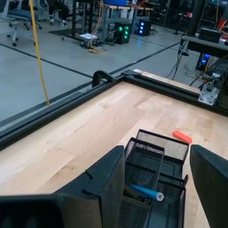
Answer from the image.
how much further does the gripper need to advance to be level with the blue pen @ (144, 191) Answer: 8.0 centimeters
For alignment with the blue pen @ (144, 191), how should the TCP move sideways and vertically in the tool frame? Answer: 0.5 centimeters left, then 9.4 centimeters down
